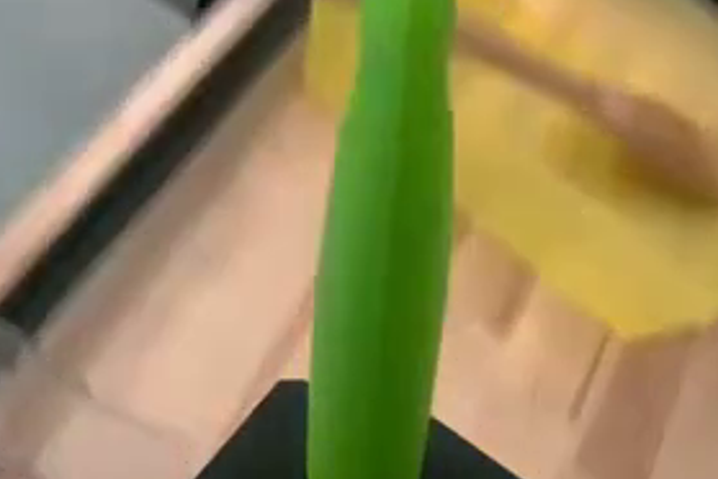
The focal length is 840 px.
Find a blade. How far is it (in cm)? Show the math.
Position in the image: (384, 155)
Endpoints: (315, 317), (440, 328)
Size in the image = sqrt((440 - 315)**2 + (328 - 317)**2) = 125 px
Actual size ~ 1.0 cm
Depth = focal length * actual size / size in the image = 840 * 1.0 / 125 = 6.7 cm
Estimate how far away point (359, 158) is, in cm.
6.6
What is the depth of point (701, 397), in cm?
43.5
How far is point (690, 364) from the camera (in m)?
0.444
